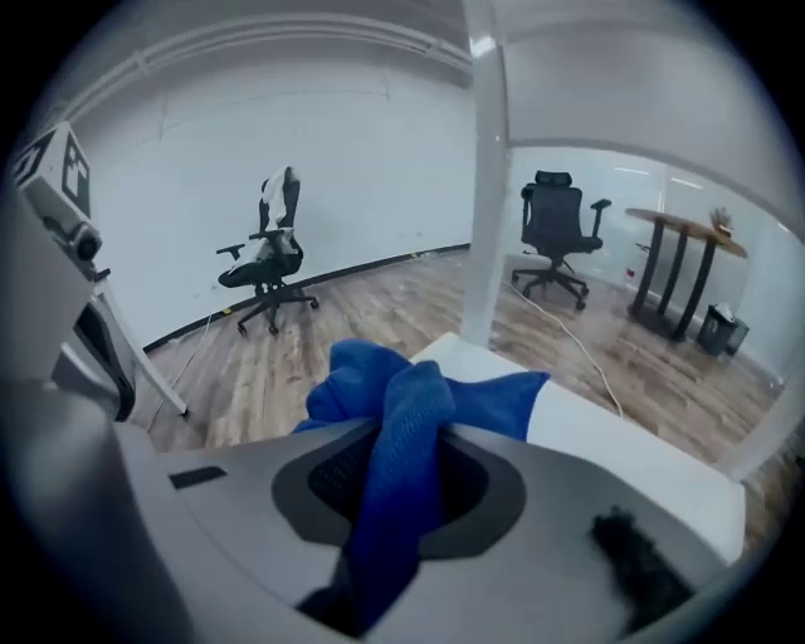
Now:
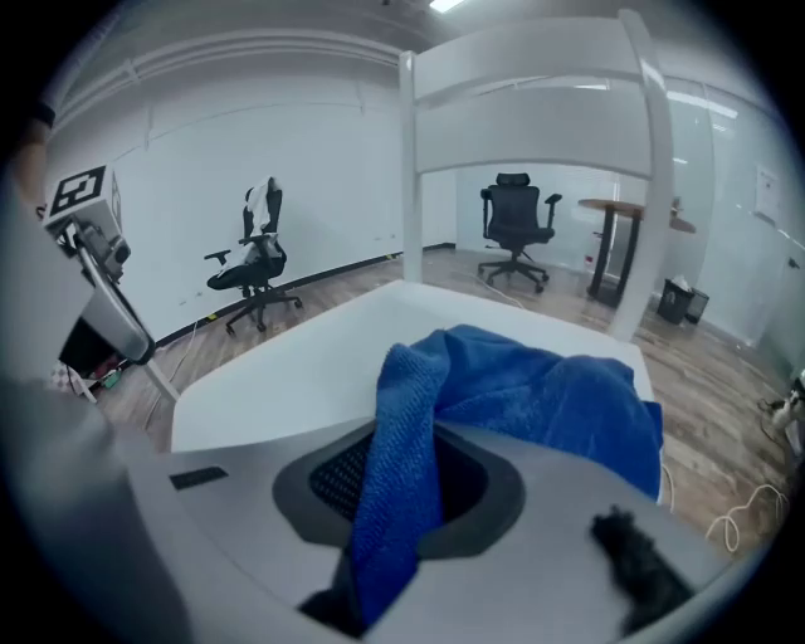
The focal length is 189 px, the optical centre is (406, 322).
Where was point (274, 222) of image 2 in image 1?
[291, 215]
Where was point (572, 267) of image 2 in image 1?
[611, 280]
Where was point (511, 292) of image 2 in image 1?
[548, 306]
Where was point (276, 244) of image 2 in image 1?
[291, 240]
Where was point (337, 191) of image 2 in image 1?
[361, 184]
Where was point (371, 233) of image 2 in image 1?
[396, 229]
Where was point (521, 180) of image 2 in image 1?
[562, 180]
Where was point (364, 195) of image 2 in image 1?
[389, 189]
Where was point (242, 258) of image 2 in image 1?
[254, 255]
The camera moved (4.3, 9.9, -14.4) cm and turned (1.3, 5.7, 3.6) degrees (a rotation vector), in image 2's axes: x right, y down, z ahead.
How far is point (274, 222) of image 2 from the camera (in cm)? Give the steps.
In image 1: (291, 215)
Lens distortion: too large to triangulate
Estimated depth ≈ 123.5 cm
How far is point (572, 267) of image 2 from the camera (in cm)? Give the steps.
In image 1: (611, 280)
Lens distortion: too large to triangulate
Estimated depth ≈ 179.3 cm
